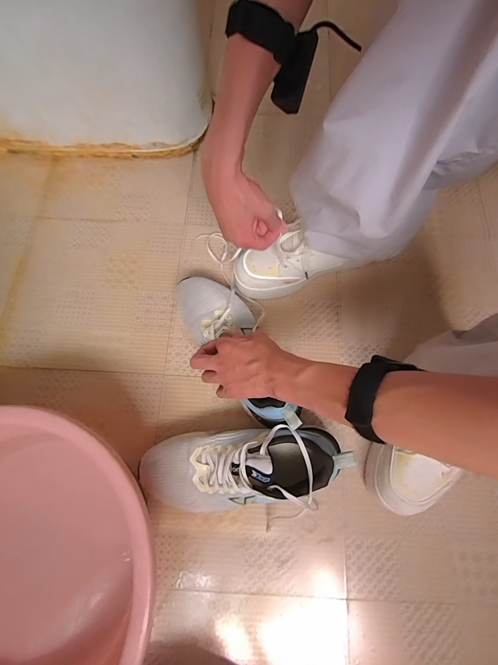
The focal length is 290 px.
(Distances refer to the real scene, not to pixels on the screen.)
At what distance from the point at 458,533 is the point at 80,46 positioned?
3.026 ft

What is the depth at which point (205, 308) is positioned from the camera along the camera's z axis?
47.2cm

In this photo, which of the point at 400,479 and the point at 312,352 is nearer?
the point at 400,479

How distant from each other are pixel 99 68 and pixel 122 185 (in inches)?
6.89

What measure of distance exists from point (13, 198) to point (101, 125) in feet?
0.735

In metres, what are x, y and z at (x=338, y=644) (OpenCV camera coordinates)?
(0.120, 0.419, 0.386)

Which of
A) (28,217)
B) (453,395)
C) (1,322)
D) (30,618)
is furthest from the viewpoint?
(28,217)

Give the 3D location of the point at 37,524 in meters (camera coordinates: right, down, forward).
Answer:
(-0.301, 0.273, 0.409)

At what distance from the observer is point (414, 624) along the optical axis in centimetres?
39.3

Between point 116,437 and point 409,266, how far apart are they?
0.592 meters

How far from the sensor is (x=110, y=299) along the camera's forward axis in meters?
0.522

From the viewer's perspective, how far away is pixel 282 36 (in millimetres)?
273

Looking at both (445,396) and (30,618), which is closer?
(445,396)

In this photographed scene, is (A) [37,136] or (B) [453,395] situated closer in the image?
(B) [453,395]

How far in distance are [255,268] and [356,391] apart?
0.963ft

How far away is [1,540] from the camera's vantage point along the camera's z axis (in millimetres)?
395

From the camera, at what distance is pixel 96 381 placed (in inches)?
18.97

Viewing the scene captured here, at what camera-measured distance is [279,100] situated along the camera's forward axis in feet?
1.083

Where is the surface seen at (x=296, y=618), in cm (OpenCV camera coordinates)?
(6.5, 38.8, 38.9)

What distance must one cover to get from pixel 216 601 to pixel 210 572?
3.5 centimetres

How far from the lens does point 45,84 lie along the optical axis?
1.548 ft

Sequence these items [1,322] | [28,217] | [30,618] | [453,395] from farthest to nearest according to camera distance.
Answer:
[28,217] > [1,322] > [30,618] > [453,395]

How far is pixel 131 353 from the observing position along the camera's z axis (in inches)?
19.56
